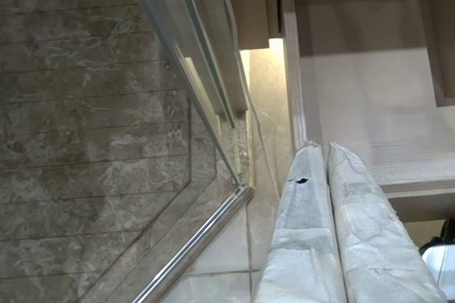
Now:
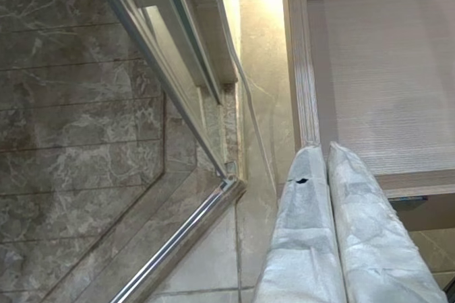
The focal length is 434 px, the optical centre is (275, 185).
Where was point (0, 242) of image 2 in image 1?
[63, 235]
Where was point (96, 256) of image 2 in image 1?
[138, 246]
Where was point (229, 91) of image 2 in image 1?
[241, 117]
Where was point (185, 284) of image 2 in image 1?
[207, 267]
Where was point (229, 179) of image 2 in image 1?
[242, 186]
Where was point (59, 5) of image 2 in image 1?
[104, 46]
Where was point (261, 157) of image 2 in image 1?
[266, 169]
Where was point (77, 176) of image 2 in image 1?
[122, 184]
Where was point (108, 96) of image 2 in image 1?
[145, 120]
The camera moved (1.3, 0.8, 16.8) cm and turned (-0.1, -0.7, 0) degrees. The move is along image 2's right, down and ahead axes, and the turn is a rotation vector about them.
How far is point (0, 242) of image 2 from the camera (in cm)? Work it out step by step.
In image 1: (63, 235)
Lens distortion: small
Without the rotation = (63, 235) rotated by (0.1, 0.7, 0) degrees = (70, 234)
Shift in x = 70 - 0 = 70 px
Pixels from centre = 70 - 275 = -205 px
Depth = (focal length * move right - pixels from centre * move ahead) / shift = (434 * 1.3 - (-205) * 16.8) / 70 = (564.2 - (-3444)) / 70 = 4008.2 / 70 = 57.3 cm
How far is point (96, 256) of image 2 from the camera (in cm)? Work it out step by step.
In image 1: (138, 246)
Lens distortion: small
Without the rotation = (138, 246) rotated by (0.1, 0.7, 0) degrees = (144, 245)
Shift in x = 144 - 96 = 48 px
Pixels from centre = 144 - 275 = -131 px
Depth = (focal length * move right - pixels from centre * move ahead) / shift = (434 * 1.3 - (-131) * 16.8) / 48 = (564.2 - (-2200.8)) / 48 = 2765 / 48 = 57.6 cm
